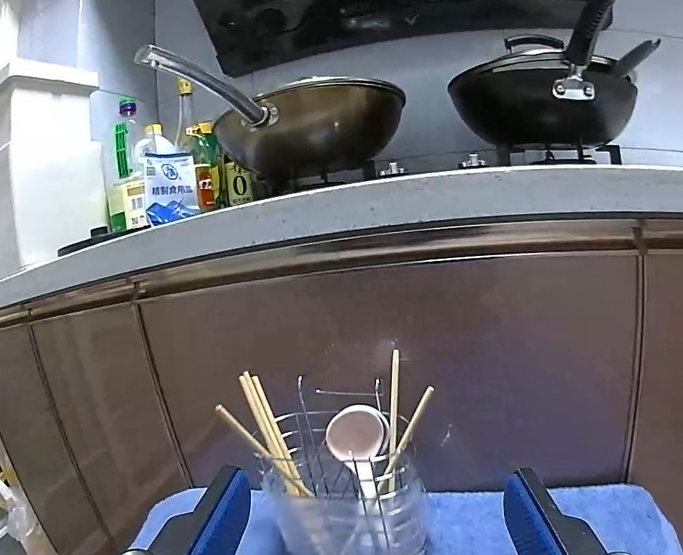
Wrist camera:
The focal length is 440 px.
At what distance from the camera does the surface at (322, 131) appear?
63.8 cm.

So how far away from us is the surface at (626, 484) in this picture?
38.8 cm.

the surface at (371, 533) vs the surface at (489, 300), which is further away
The surface at (489, 300).

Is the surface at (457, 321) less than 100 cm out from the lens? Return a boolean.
True

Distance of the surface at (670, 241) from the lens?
34.5 cm.

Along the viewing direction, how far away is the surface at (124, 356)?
53.1 cm.

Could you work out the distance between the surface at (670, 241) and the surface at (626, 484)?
27.9 cm.

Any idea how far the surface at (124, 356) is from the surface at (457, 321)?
42.0 cm.

